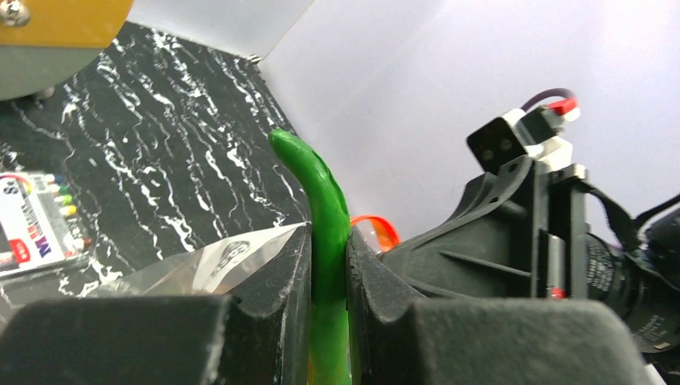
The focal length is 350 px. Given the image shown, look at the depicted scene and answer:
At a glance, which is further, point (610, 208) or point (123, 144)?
point (123, 144)

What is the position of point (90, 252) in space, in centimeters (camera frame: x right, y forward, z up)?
(-23.0, 32.3, -5.3)

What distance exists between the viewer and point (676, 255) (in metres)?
0.192

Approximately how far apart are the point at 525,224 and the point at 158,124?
0.474 metres

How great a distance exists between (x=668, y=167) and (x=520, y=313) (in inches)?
27.26

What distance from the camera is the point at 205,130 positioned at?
1.824ft

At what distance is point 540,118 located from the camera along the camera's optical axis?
9.18 inches

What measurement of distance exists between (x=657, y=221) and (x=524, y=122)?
9.9cm

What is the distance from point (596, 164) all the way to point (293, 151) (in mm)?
630

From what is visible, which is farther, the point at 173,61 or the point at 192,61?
the point at 192,61

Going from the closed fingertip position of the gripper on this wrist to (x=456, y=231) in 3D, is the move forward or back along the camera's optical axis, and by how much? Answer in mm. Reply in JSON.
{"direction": "forward", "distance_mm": 37}

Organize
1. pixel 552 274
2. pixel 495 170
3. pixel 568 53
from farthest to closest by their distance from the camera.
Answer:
pixel 568 53 > pixel 495 170 > pixel 552 274

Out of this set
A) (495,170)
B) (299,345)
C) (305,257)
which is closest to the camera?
(299,345)

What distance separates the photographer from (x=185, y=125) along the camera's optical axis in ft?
1.725

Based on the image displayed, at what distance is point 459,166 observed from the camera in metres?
0.669

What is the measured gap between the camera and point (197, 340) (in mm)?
33

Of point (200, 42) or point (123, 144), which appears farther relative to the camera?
point (200, 42)

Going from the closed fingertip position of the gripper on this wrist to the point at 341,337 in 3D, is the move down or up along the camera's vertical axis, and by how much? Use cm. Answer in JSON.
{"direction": "down", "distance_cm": 3.4}

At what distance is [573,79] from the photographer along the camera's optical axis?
0.569 meters

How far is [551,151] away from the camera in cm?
23.4

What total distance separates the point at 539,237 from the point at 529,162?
45mm

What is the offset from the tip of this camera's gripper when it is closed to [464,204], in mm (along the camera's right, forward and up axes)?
(88, 79, 13)

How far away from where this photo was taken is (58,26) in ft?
0.972

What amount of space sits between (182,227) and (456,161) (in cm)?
50.3

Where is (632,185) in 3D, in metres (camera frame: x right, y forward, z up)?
(0.474, 0.543, 0.016)

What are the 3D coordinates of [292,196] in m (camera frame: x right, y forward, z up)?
(-0.075, 0.626, -0.001)

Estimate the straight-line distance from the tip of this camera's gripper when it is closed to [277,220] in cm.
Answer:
41.7
